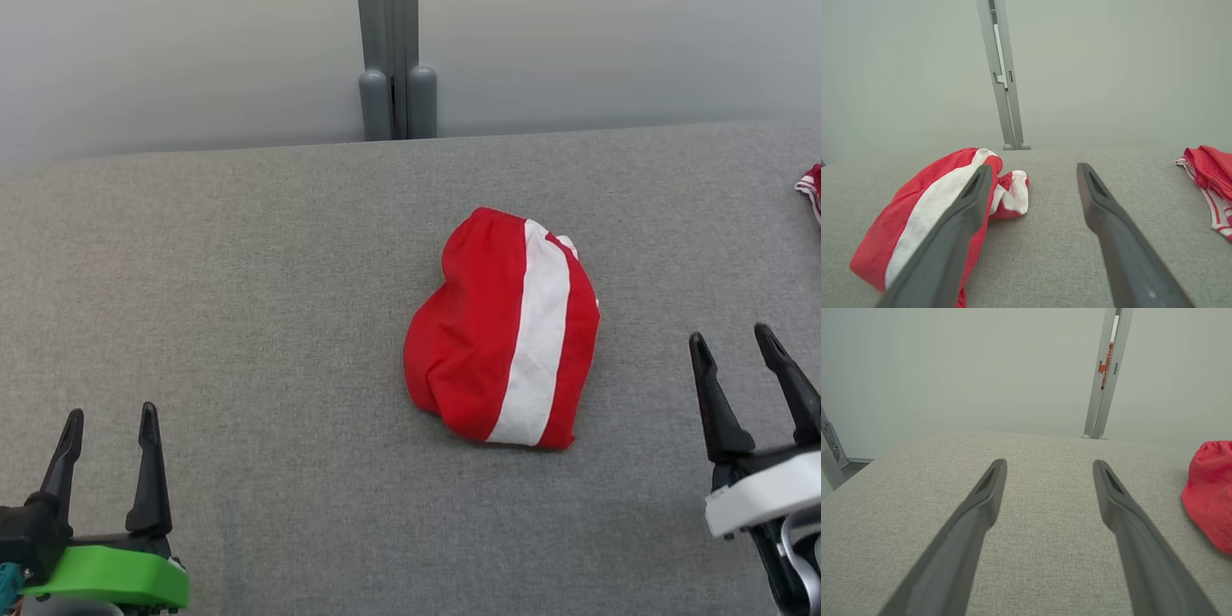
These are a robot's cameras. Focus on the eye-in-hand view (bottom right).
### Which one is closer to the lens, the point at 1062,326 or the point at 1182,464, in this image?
The point at 1182,464

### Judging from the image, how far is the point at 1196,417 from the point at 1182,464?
0.503 meters

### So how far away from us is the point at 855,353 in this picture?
0.685 meters

